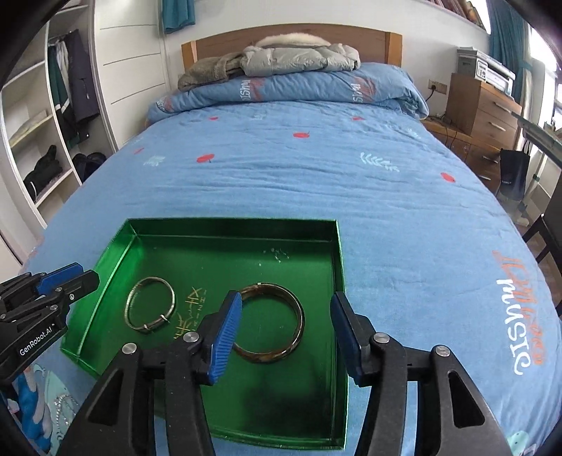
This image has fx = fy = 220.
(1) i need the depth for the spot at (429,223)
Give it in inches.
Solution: approximately 10.9 in
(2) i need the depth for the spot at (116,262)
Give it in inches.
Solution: approximately 9.2 in
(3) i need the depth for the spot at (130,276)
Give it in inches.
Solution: approximately 9.0 in
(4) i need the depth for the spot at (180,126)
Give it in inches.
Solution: approximately 28.7 in
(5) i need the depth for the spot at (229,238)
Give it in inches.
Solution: approximately 10.3 in
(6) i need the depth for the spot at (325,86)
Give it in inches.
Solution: approximately 32.7 in
